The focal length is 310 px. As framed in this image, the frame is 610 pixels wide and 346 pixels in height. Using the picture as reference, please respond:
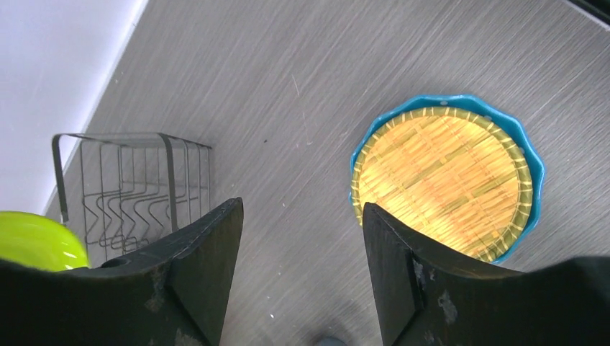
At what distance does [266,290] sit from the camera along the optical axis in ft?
1.541

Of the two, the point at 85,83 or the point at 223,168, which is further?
the point at 85,83

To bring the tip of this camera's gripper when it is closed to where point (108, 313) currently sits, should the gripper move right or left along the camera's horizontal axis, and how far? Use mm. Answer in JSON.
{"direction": "left", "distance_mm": 31}

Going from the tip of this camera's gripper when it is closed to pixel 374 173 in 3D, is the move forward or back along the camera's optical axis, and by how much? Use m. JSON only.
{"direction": "forward", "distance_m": 0.211}

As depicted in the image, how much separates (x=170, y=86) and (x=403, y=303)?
0.531 meters

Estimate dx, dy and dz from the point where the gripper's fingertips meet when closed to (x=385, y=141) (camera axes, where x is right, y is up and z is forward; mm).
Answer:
(91, 53, 200)

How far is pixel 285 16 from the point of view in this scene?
0.420 meters

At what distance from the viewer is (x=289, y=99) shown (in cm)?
42.8

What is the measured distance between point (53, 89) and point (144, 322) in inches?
25.89

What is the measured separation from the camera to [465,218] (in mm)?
330

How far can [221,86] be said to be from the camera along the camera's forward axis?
47.3 centimetres

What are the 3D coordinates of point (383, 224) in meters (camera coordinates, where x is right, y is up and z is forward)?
(0.028, -0.018, 0.112)

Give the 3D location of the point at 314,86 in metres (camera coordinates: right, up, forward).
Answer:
(0.010, 0.116, 0.411)

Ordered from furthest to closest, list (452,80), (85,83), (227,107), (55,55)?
(85,83) > (55,55) > (227,107) > (452,80)

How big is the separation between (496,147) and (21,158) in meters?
0.795

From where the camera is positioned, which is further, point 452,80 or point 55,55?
point 55,55

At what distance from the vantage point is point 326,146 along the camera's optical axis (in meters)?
0.412

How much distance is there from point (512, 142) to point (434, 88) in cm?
10.1

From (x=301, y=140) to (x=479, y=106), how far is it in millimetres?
215

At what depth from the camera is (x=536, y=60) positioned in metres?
0.310

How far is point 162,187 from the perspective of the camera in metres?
0.542

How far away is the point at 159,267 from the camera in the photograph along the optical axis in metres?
0.071

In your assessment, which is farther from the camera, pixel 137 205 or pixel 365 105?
pixel 137 205

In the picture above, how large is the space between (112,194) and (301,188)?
1.336 feet

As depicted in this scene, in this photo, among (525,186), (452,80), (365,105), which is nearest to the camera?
(525,186)

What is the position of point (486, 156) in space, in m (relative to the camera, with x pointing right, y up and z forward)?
(0.182, 0.017, 0.312)

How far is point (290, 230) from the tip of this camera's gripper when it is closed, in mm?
302
